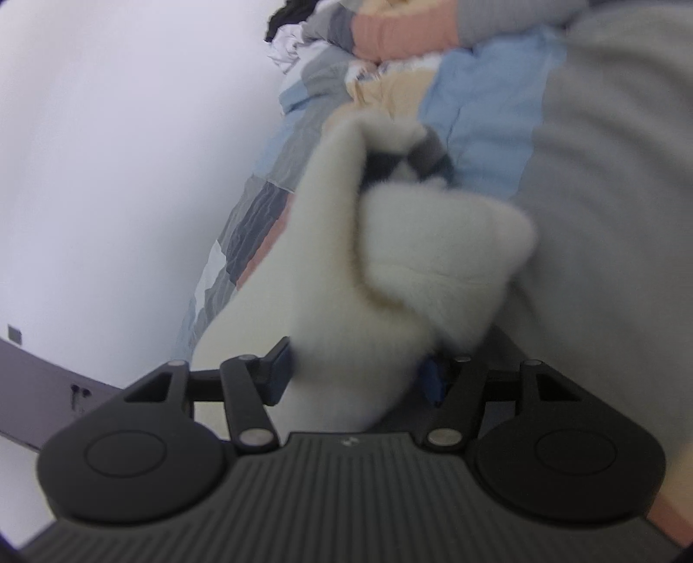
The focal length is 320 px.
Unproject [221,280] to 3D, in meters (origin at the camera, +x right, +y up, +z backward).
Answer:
(-0.219, -0.011, -0.517)

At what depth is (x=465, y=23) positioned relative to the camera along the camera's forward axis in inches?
8.13

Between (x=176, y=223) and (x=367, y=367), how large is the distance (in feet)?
4.080

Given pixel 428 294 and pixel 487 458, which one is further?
pixel 428 294

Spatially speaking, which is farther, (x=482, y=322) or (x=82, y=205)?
(x=82, y=205)

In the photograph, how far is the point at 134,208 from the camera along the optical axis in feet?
3.351

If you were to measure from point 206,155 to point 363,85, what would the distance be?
3.010ft

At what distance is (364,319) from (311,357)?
2.7 centimetres

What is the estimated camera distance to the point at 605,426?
49 millimetres

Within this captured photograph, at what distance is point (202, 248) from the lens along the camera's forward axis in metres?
1.209

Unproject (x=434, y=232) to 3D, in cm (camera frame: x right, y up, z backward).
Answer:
(2.8, 1.4, -10.6)

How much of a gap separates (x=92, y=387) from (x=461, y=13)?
190.4 cm

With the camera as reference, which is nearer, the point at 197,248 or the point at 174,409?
the point at 174,409

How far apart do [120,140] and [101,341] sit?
2.903 ft

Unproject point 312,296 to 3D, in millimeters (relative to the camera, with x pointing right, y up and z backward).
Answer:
(-14, -8, -116)

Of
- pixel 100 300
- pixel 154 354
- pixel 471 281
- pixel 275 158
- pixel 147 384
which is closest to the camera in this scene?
pixel 147 384

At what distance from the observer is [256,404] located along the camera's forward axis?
0.071 meters

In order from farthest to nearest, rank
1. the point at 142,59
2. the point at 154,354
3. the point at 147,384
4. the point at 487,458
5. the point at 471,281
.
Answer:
1. the point at 154,354
2. the point at 142,59
3. the point at 471,281
4. the point at 147,384
5. the point at 487,458

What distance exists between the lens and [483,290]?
102 millimetres

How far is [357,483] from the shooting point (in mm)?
46

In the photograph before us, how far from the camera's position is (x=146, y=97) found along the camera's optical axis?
873 mm

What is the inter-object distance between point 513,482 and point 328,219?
10.1 cm

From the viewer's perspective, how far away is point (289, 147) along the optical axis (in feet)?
1.665
